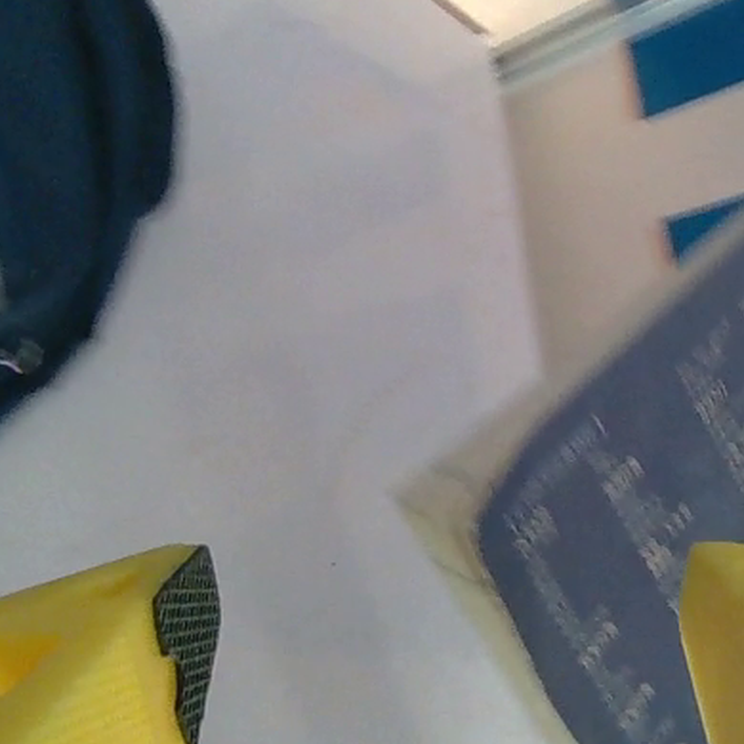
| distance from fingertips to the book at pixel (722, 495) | 10.0 cm. |
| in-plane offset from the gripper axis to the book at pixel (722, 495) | Right by 6.3 cm, then down by 4.1 cm. |
